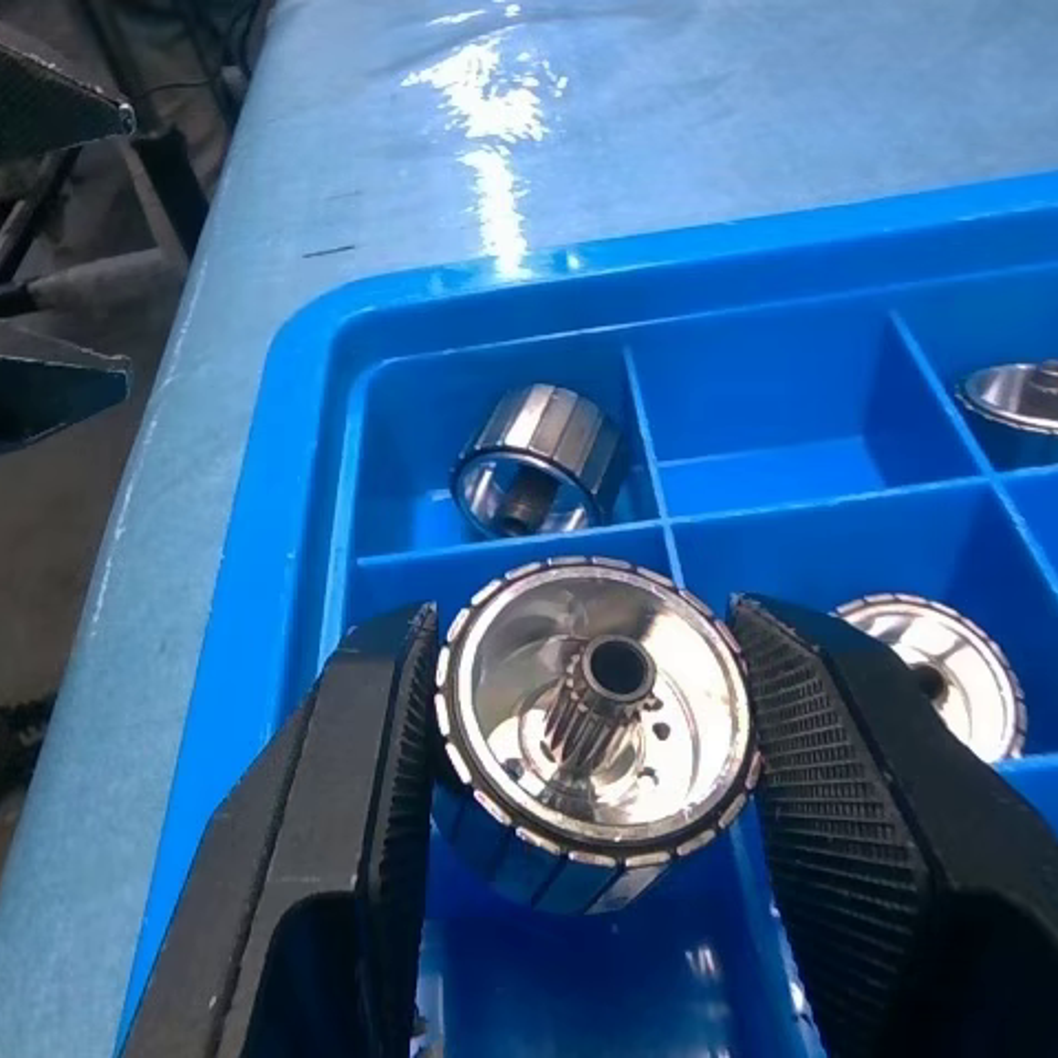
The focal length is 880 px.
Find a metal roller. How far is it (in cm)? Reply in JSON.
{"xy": [591, 682], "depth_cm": 8.5}
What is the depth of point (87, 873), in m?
0.165
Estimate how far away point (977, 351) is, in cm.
18.5
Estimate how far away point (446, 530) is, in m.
0.200
